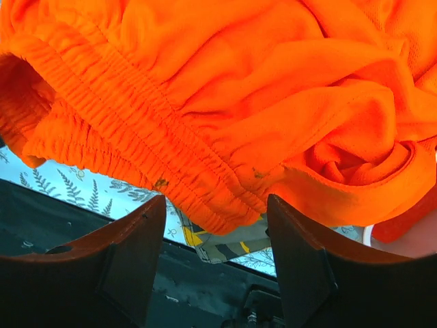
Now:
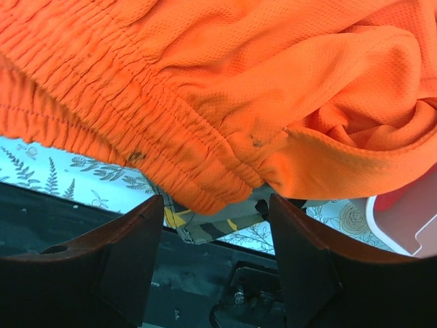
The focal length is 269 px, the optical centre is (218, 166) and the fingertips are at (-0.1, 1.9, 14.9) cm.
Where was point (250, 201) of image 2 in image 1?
[260, 225]
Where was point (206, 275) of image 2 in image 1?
[222, 295]
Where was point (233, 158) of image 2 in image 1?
[239, 186]
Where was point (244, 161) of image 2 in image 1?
[248, 189]
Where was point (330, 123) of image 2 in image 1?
[323, 159]
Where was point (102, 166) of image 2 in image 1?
[135, 189]
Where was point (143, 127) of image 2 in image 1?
[168, 160]
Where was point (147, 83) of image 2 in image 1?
[172, 125]
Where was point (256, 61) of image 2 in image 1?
[260, 108]
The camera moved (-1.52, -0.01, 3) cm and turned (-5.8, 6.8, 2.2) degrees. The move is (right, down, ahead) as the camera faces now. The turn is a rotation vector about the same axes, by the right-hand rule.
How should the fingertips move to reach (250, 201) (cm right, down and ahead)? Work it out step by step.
Match in image 1: (260, 225)
Lens distortion: small
Without the rotation = (260, 225) rotated by (5.8, -6.8, -2.2) degrees = (229, 195)
Disparity in x = 229 - 250 = -21 px
Pixels from centre = 229 - 218 = 11 px
Depth = (focal length · move right - pixels from centre · move ahead) / disparity = (269 · (-1.52) - 11 · 3) / (-21) = (-408.88 - 33) / (-21) = -441.88 / (-21) = 21.0 cm
Right of the camera = (x - centre x) · depth / focal length = (250 - 218) · 21.0 / 269 = 2.5 cm
Down from the camera = (y - centre y) · depth / focal length = (201 - 166) · 21.0 / 269 = 2.7 cm
Offset = (right, down, depth) - fingertips = (2.5, 2.7, 21.0) - (-0.1, 1.9, 14.9) = (2.6, 0.8, 6.1) cm
Would the fingertips close on that exact spot? no
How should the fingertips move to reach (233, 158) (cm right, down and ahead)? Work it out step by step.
Match in image 1: (239, 186)
Lens distortion: small
Without the rotation = (239, 186) rotated by (5.8, -6.8, -2.2) degrees = (207, 158)
Disparity in x = 207 - 233 = -26 px
Pixels from centre = 207 - 218 = -11 px
Depth = (focal length · move right - pixels from centre · move ahead) / disparity = (269 · (-1.52) - (-11) · 3) / (-26) = (-408.88 - (-33)) / (-26) = -375.88 / (-26) = 14.5 cm
Right of the camera = (x - centre x) · depth / focal length = (233 - 218) · 14.5 / 269 = 0.8 cm
Down from the camera = (y - centre y) · depth / focal length = (158 - 166) · 14.5 / 269 = -0.4 cm
Offset = (right, down, depth) - fingertips = (0.8, -0.4, 14.5) - (-0.1, 1.9, 14.9) = (0.9, -2.3, -0.4) cm
Would the fingertips close on that exact spot? no
